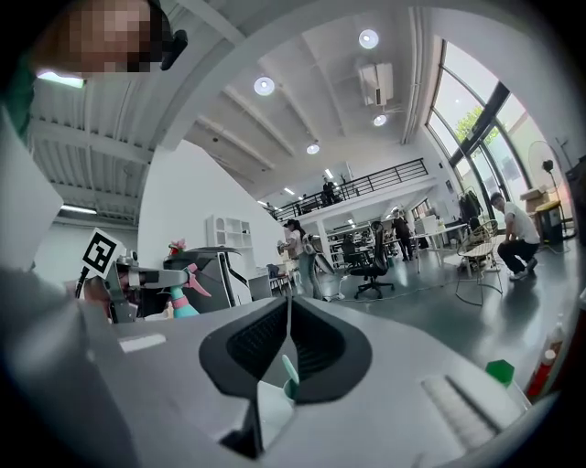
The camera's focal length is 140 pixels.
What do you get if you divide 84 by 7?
Dividing 84 by 7 gives 12.
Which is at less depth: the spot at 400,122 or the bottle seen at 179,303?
Depth-wise, of the spot at 400,122 and the bottle seen at 179,303, the nearer is the bottle seen at 179,303.
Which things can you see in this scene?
People, office chairs, a white shelf, a spray bottle, a black-and-white marker, large windows, a railing and ceiling lights.
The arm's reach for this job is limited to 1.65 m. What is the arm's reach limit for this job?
The reach limit is 1.65 m.
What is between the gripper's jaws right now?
A small object with a green part and a pale part is between the black jaws.
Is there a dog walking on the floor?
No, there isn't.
